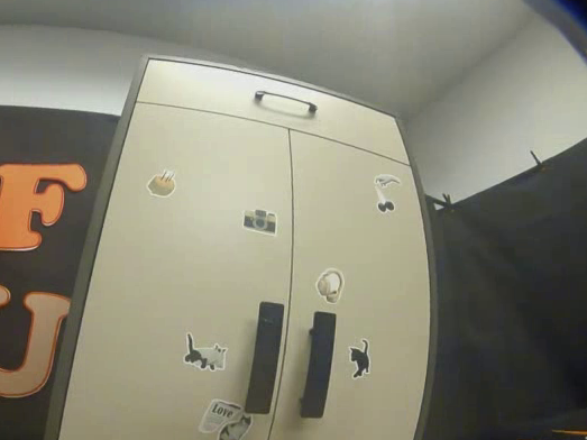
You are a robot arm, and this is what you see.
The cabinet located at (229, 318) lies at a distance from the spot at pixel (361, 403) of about 216mm.
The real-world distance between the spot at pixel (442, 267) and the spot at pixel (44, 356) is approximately 1017mm.
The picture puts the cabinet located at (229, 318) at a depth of 378mm.
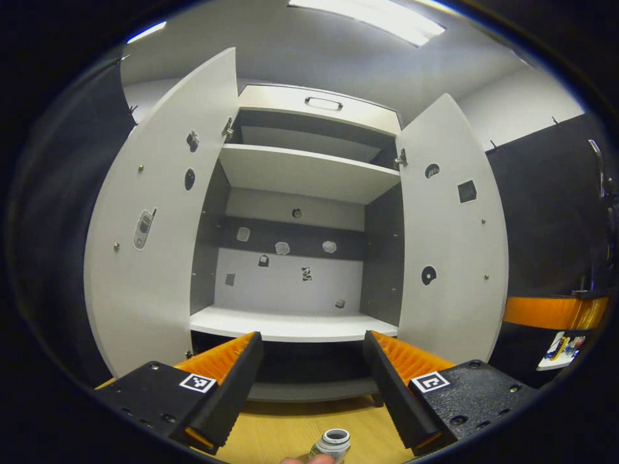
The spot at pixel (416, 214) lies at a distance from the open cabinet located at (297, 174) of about 335mm.
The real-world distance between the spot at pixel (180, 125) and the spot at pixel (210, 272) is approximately 461mm.
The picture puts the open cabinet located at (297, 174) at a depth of 557mm.
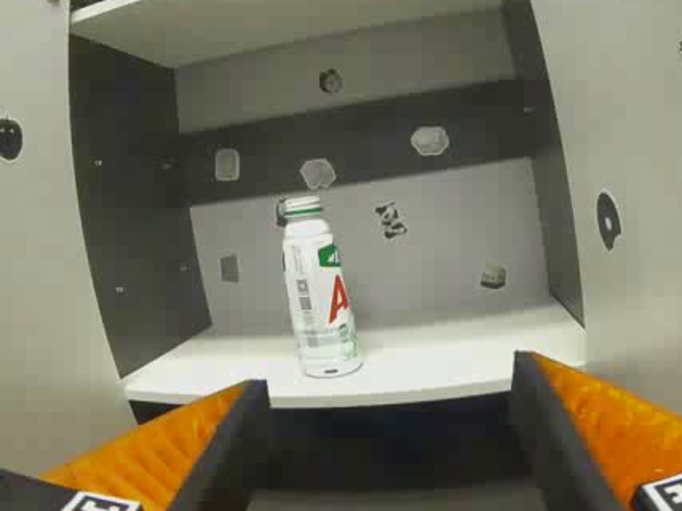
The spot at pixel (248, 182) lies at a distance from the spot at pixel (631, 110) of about 645mm.
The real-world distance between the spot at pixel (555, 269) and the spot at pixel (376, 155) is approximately 329mm.
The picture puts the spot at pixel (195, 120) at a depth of 785mm.
